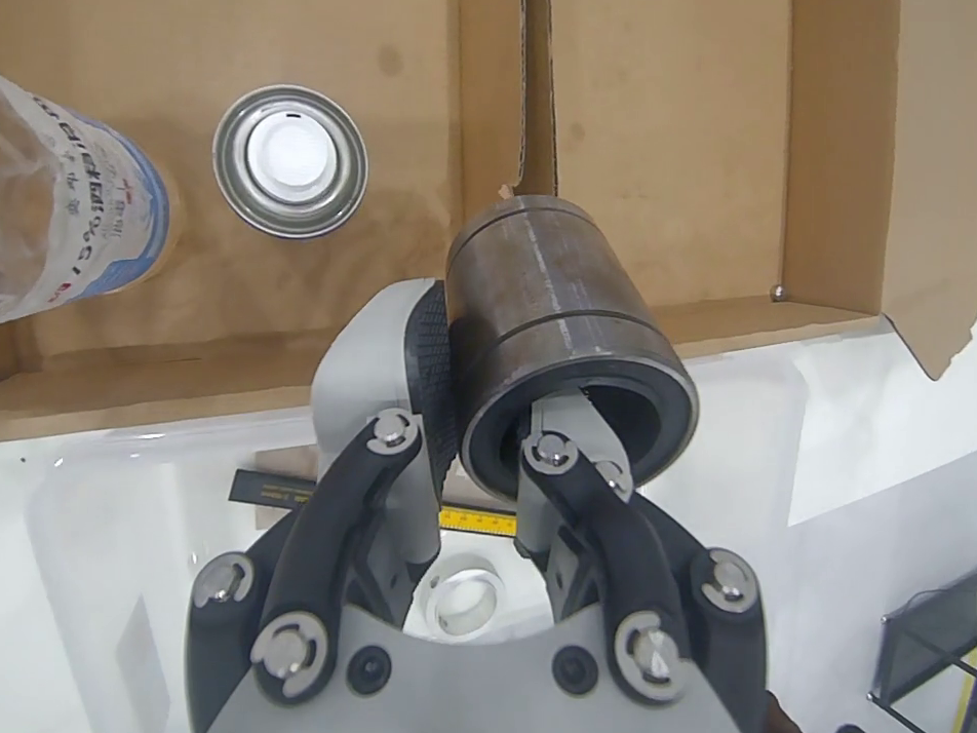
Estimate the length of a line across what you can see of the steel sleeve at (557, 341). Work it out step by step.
True span: about 5.0 cm
Edges: (451, 356), (660, 328)
Span in pixels = sqrt((660 - 451)^2 + (356 - 328)^2) = 211 px
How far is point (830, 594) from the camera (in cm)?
152.7
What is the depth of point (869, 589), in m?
1.595
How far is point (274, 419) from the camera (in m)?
0.244
